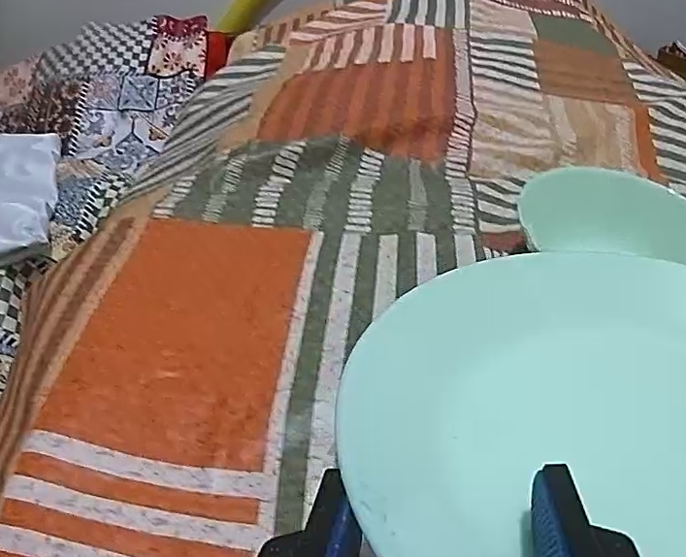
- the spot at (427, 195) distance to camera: 41.7 centimetres.
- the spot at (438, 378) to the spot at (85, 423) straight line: 19.0 centimetres.
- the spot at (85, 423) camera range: 25.6 centimetres.
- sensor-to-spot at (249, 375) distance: 28.8 centimetres.
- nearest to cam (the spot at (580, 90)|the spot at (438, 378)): The spot at (438, 378).
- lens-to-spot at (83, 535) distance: 21.4 centimetres.
